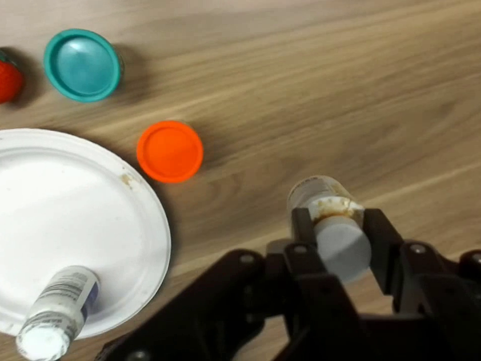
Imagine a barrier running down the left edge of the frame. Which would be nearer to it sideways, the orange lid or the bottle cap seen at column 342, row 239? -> the orange lid
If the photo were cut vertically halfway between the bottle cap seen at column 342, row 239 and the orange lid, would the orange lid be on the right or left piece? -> left
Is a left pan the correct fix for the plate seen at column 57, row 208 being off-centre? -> yes
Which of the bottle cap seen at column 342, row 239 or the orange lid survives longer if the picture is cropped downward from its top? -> the bottle cap
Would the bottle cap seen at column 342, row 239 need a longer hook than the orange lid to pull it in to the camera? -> no
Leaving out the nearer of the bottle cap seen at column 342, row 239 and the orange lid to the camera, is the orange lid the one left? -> yes
